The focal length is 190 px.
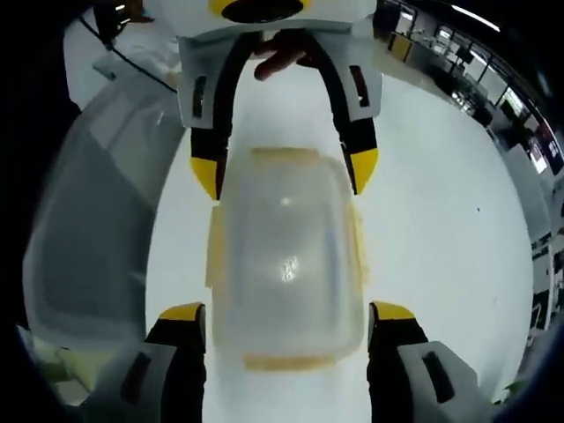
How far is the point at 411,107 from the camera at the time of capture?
0.34 meters

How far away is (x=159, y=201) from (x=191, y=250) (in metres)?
0.10

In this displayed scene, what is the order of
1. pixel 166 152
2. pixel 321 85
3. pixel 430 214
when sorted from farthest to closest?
1. pixel 321 85
2. pixel 166 152
3. pixel 430 214

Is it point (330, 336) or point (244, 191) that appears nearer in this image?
point (330, 336)

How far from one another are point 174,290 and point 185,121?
0.601 ft

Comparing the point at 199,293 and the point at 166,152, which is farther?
the point at 166,152

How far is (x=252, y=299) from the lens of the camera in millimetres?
183

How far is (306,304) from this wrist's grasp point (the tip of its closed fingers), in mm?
67

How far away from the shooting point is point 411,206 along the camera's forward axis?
228 mm

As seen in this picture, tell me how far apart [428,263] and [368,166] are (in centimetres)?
19.4

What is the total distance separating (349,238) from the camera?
0.689 feet

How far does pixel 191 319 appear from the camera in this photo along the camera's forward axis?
0.260 ft

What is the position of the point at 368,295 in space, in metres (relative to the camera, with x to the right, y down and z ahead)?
(0.096, 0.089, 0.185)

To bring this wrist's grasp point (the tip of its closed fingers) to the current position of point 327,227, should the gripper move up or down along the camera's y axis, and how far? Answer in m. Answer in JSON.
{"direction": "up", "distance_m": 0.043}

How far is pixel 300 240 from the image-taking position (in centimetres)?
20.9

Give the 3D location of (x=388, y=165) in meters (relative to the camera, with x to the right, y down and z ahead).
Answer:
(0.164, -0.083, 0.255)

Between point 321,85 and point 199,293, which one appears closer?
point 199,293

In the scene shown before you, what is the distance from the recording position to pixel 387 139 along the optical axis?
278 millimetres

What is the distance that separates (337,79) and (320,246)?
0.551 feet

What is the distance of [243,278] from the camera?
0.19 m

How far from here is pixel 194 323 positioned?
0.08m

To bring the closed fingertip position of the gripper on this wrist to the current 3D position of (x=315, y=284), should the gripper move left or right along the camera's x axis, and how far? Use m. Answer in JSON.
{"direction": "right", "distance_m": 0.023}

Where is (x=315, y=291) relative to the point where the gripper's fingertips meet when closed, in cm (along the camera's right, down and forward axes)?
(2.2, 2.4, 6.0)

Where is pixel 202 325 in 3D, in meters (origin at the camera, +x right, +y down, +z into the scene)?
(-0.044, 0.058, 0.082)

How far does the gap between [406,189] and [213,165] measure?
0.26m

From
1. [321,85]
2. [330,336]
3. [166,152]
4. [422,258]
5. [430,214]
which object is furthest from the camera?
[321,85]

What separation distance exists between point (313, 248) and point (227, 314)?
120 mm
